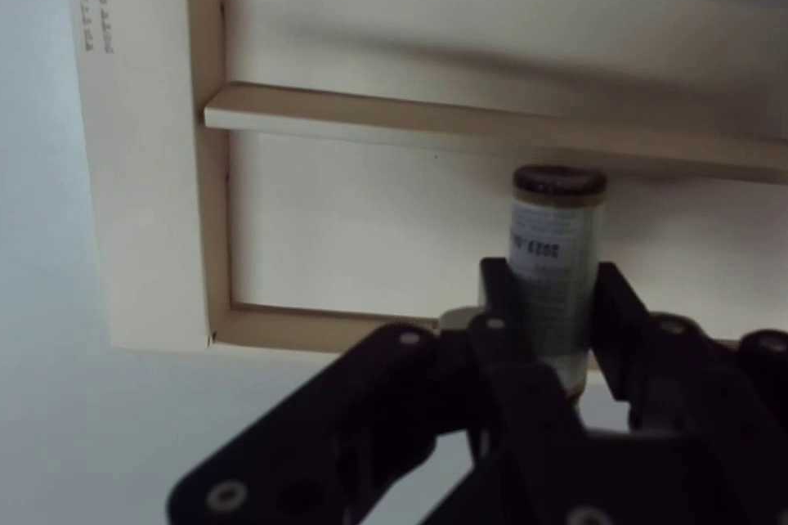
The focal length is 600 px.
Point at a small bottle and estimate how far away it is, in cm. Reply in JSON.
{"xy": [557, 252], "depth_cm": 15.7}
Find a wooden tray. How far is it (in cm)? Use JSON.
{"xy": [150, 207], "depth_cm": 20.1}
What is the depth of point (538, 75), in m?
0.206
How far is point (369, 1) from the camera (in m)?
0.194
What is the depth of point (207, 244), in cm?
21.0
